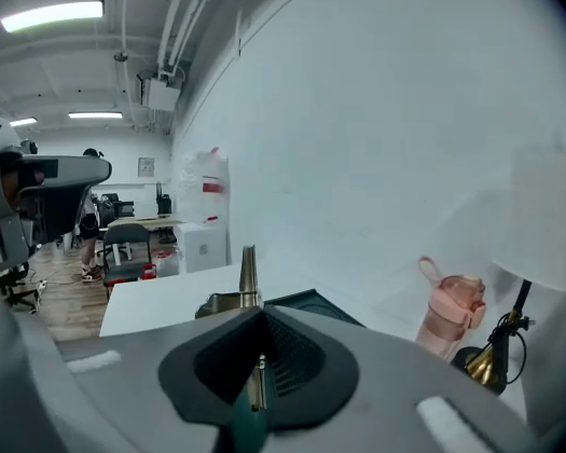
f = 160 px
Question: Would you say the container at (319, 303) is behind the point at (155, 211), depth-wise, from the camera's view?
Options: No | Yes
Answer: No

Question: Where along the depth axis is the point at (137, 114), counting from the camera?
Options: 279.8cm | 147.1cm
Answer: 279.8cm

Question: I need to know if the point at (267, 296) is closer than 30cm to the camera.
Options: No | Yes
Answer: No

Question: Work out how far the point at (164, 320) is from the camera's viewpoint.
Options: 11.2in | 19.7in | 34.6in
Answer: 11.2in

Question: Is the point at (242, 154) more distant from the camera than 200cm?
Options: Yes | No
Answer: No

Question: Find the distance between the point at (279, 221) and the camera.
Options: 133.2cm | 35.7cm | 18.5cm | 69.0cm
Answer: 69.0cm

